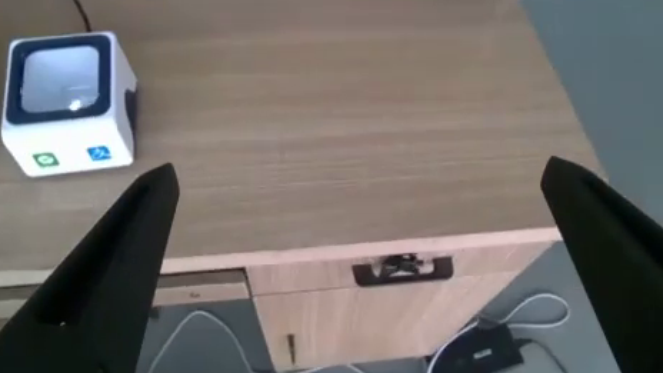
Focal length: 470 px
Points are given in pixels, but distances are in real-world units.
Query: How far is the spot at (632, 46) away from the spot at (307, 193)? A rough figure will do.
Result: About 174 cm.
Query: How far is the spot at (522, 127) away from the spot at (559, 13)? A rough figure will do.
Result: About 151 cm.
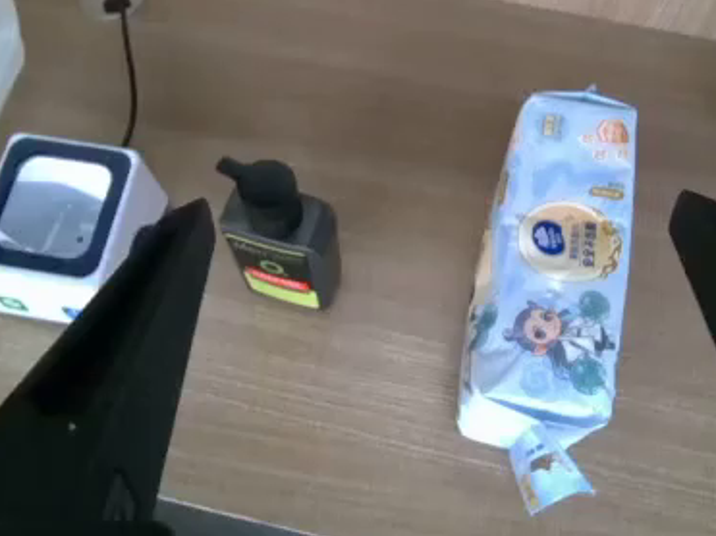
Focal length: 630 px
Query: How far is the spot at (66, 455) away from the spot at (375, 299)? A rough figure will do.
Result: About 39 cm.
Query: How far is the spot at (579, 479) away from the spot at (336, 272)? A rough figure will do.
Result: About 20 cm.
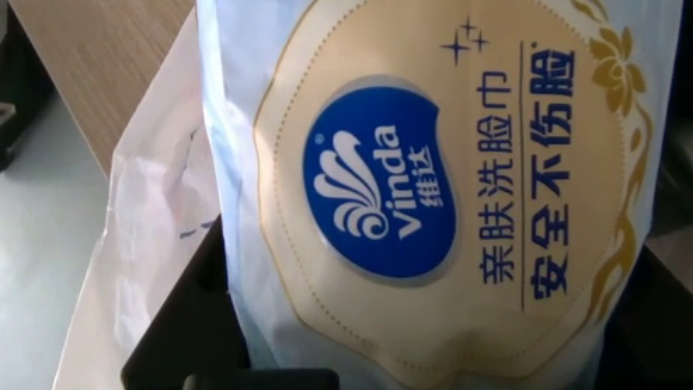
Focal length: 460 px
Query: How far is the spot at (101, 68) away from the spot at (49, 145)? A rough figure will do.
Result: About 119 cm.
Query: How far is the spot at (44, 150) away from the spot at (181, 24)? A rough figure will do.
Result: About 126 cm.
